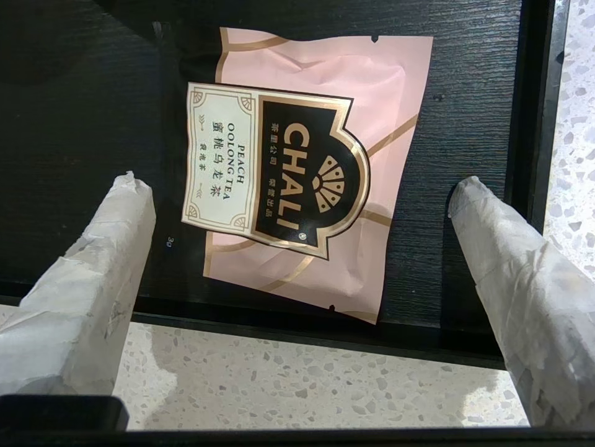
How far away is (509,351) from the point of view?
9.0 centimetres

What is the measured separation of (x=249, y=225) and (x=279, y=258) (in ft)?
0.05

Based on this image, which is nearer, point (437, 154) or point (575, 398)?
point (575, 398)

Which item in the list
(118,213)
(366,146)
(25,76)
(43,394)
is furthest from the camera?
(25,76)

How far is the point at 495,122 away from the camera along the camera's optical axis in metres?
0.12

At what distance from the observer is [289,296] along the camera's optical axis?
0.15 meters

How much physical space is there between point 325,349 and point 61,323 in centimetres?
10.7

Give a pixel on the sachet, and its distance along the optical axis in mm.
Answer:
[305, 174], 131 mm

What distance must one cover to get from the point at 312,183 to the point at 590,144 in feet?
0.27

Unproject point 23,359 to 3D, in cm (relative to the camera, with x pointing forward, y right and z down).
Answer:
(6.2, -4.5, 2.2)

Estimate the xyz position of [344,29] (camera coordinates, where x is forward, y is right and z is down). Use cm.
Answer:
(12.7, 1.5, -6.1)

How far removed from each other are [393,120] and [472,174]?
0.101 ft

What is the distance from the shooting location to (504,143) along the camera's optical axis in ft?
0.41

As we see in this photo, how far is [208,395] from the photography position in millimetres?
175

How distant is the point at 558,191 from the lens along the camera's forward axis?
0.416ft

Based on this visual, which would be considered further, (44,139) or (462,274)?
(44,139)

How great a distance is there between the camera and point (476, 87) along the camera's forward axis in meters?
0.12

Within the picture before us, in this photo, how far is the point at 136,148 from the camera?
0.505 feet
